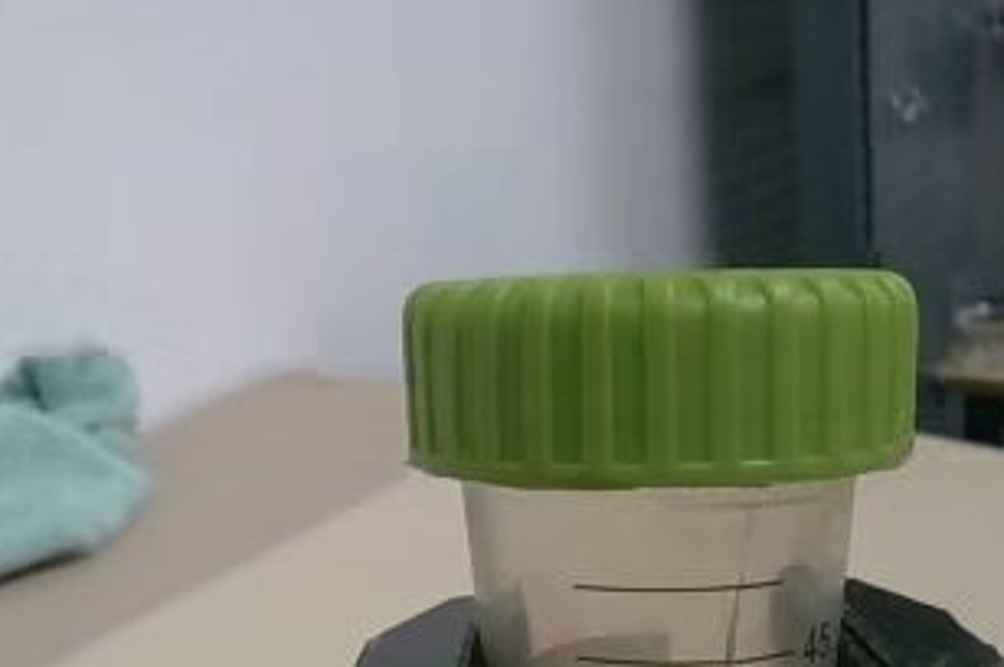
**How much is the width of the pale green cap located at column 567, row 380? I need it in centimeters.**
1.1 centimeters

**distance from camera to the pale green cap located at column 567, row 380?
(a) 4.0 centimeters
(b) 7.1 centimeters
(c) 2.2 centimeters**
(b) 7.1 centimeters

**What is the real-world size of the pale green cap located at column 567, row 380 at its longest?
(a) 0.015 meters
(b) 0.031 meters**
(b) 0.031 meters

